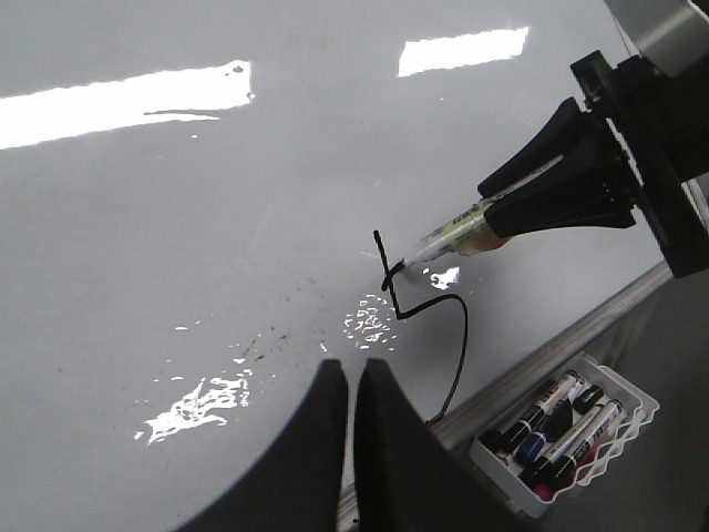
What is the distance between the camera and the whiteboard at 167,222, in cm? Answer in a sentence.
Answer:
It's 27.3 cm away.
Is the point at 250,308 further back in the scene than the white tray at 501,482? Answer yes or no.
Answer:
no
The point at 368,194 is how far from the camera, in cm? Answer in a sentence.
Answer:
The point at 368,194 sits about 34.9 cm away.
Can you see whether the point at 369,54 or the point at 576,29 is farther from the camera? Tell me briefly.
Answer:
The point at 576,29, I'd say.
